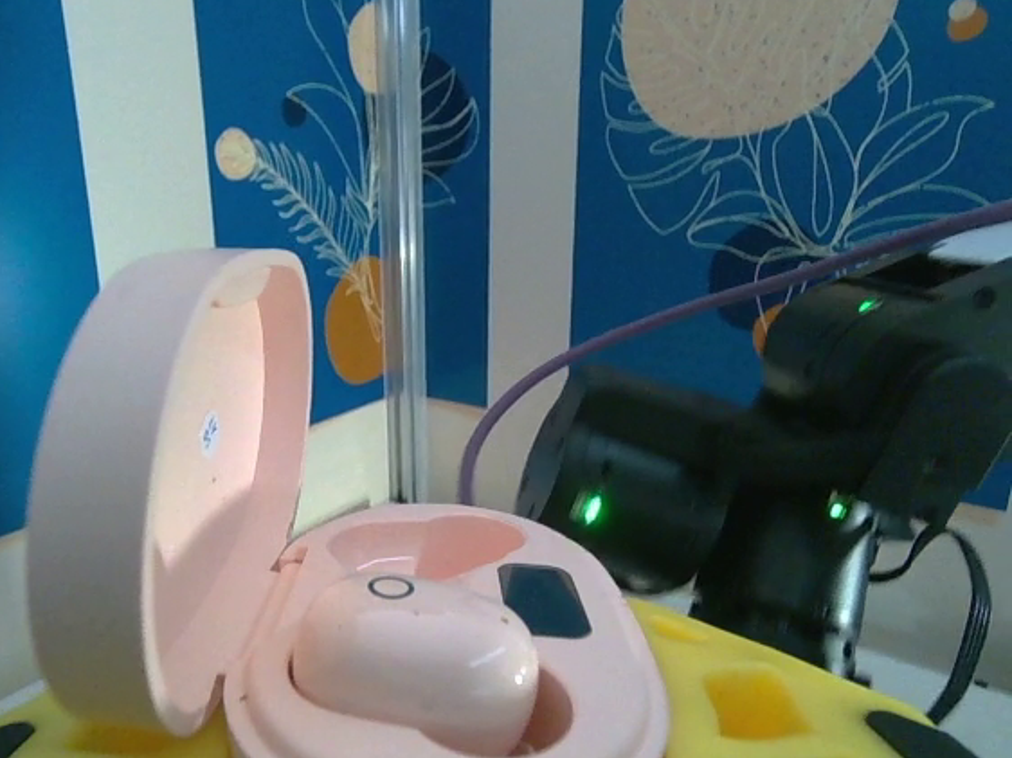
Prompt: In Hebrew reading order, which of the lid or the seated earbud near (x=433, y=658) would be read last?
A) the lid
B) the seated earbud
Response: A

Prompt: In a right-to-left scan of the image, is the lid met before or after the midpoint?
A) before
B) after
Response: B

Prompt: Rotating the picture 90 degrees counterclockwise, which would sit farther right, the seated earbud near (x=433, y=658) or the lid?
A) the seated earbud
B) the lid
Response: A

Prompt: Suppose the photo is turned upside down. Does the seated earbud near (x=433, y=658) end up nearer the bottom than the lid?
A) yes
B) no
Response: B

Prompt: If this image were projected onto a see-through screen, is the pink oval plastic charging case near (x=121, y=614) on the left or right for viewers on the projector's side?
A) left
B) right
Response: A

